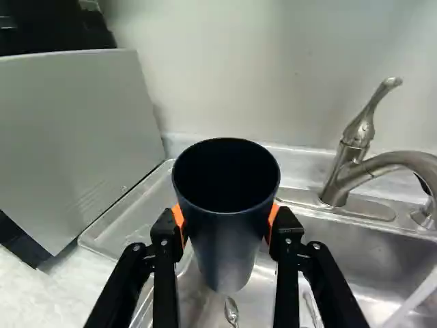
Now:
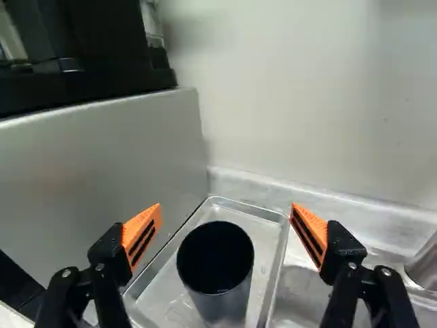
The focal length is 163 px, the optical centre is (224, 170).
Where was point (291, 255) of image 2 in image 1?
hidden
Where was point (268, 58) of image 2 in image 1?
[198, 21]
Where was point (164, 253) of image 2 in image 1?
[121, 204]
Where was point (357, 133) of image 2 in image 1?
[277, 87]
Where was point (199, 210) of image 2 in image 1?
[155, 172]
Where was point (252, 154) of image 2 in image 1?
[201, 117]
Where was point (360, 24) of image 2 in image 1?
out of view
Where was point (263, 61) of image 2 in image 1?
[195, 24]
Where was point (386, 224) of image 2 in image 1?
[308, 164]
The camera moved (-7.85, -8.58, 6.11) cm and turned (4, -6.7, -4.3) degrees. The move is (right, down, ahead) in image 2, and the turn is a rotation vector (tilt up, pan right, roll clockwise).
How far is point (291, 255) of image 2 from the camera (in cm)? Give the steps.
In image 1: hidden, so can't triangulate
Depth ≈ 35.5 cm
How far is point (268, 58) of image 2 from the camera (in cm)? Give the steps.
In image 1: (198, 21)
Lens distortion: small
Corrected for the turn = (198, 21) rotated by (-4, 6.7, 4.3) degrees = (228, 41)
Parallax in x = 228 − 268 = -40 px
Pixels from centre = 228 − 224 = 4 px
Depth = (focal length × move right − pixels from centre × move ahead) / parallax = (163 × (-7.85) − 4 × 6.11) / (-40) = (-1279.55 − 24.44) / (-40) = -1303.99 / (-40) = 32.6 cm
